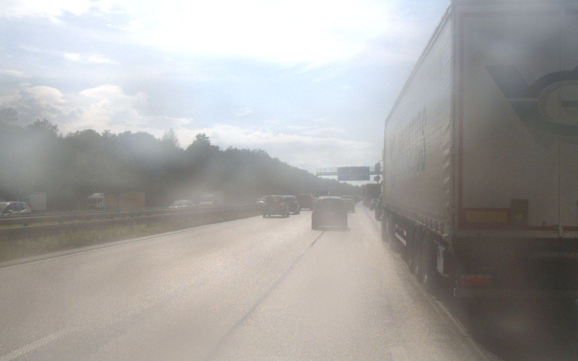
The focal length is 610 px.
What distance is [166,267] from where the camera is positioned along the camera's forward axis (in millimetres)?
13020

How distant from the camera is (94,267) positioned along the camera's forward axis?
514 inches

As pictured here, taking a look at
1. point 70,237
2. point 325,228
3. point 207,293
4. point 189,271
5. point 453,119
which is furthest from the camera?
point 325,228

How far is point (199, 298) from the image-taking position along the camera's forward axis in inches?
369

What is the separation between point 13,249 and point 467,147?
12.0 meters

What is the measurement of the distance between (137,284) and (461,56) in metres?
6.69

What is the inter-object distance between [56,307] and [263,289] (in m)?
3.26

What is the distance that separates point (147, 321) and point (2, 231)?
9027 millimetres

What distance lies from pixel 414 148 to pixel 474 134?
778 millimetres

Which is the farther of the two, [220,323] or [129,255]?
[129,255]

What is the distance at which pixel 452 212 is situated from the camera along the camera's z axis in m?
7.30

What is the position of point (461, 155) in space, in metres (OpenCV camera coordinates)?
(2.07, -0.28, 7.34)

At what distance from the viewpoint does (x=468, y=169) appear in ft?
23.2

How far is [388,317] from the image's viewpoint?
7776mm

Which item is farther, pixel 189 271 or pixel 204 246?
pixel 204 246

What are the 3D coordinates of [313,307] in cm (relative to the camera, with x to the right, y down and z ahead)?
(34, 168, 839)

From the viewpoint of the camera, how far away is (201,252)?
17.0m

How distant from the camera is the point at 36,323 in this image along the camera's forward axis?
23.8 ft

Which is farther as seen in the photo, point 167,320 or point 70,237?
point 70,237

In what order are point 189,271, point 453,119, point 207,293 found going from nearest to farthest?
1. point 453,119
2. point 207,293
3. point 189,271

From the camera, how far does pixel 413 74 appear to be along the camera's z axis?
7084 millimetres

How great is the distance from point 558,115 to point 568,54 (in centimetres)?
69

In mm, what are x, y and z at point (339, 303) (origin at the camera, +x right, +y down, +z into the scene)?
(755, 1737, 9023)
